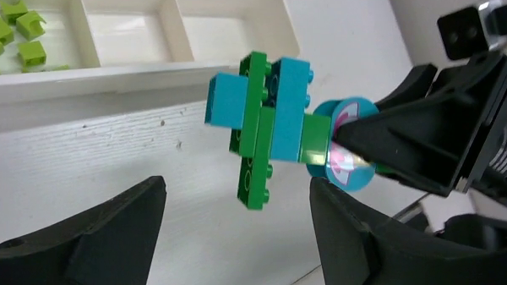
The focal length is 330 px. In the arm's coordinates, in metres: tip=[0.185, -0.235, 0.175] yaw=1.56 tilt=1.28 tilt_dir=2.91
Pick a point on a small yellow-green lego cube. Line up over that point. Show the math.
Small yellow-green lego cube: at (31, 53)
Spot straight below the gripper: (127, 219)
Error right in the image ≈ -0.092 m
Error up in the image ≈ 0.119 m
Image right, in the arm's axes = (cos(yaw), sin(yaw)) = (cos(1.56), sin(1.56)) = (0.011, 1.000)
Image up, in the arm's axes = (-sin(yaw), cos(yaw)) = (-1.000, 0.011)
Move = error right · image right + error up · image up = -0.092 · (0.011, 1.000) + 0.119 · (-1.000, 0.011) = (-0.120, -0.091) m
Goal = tip + move = (0.185, -0.235) + (-0.120, -0.091) = (0.065, -0.326) m
Distance to move = √((-0.120)² + (-0.091)²) = 0.151 m
Lined up already (within 0.02 m)? 0.151 ≥ 0.02, so no
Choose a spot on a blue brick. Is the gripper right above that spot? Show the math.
Blue brick: at (227, 92)
Spot straight below the gripper: (127, 219)
Error right in the image ≈ 0.006 m
Error up in the image ≈ 0.059 m
Image right, in the arm's axes = (cos(yaw), sin(yaw)) = (cos(1.56), sin(1.56)) = (0.011, 1.000)
Image up, in the arm's axes = (-sin(yaw), cos(yaw)) = (-1.000, 0.011)
Move = error right · image right + error up · image up = 0.006 · (0.011, 1.000) + 0.059 · (-1.000, 0.011) = (-0.059, 0.007) m
Goal = tip + move = (0.185, -0.235) + (-0.059, 0.007) = (0.126, -0.228) m
Distance to move = √((-0.059)² + 0.007²) = 0.059 m
Lined up (within 0.02 m)? 0.059 ≥ 0.02, so no
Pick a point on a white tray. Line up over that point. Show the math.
White tray: at (139, 28)
Spot straight below the gripper: (127, 219)
Error right in the image ≈ -0.013 m, ignoring height (the point only appears right of the landing spot because of the viewpoint)
Error up in the image ≈ 0.186 m
Image right, in the arm's axes = (cos(yaw), sin(yaw)) = (cos(1.56), sin(1.56)) = (0.011, 1.000)
Image up, in the arm's axes = (-sin(yaw), cos(yaw)) = (-1.000, 0.011)
Move = error right · image right + error up · image up = -0.013 · (0.011, 1.000) + 0.186 · (-1.000, 0.011) = (-0.186, -0.011) m
Goal = tip + move = (0.185, -0.235) + (-0.186, -0.011) = (-0.001, -0.246) m
Distance to move = √((-0.186)² + (-0.011)²) = 0.186 m
Lined up already (within 0.02 m)? 0.186 ≥ 0.02, so no
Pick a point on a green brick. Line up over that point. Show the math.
Green brick: at (315, 138)
Spot straight below the gripper: (127, 219)
Error right in the image ≈ 0.065 m
Error up in the image ≈ 0.040 m
Image right, in the arm's axes = (cos(yaw), sin(yaw)) = (cos(1.56), sin(1.56)) = (0.011, 1.000)
Image up, in the arm's axes = (-sin(yaw), cos(yaw)) = (-1.000, 0.011)
Move = error right · image right + error up · image up = 0.065 · (0.011, 1.000) + 0.040 · (-1.000, 0.011) = (-0.039, 0.065) m
Goal = tip + move = (0.185, -0.235) + (-0.039, 0.065) = (0.146, -0.170) m
Distance to move = √((-0.039)² + 0.065²) = 0.076 m
Lined up already (within 0.02 m)? 0.076 ≥ 0.02, so no
